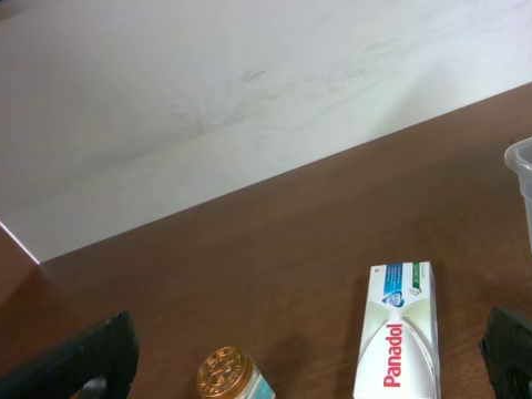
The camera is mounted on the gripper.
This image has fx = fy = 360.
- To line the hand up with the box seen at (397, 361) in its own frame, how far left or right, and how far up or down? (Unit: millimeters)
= right 56; down 126
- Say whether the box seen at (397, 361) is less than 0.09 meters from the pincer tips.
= No
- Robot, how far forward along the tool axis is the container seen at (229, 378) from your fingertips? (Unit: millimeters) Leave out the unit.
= 84
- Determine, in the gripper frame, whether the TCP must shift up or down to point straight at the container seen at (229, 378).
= down
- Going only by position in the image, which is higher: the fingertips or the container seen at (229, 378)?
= The fingertips
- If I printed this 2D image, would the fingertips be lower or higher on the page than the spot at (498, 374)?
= Higher
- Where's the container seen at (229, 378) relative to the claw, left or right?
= left
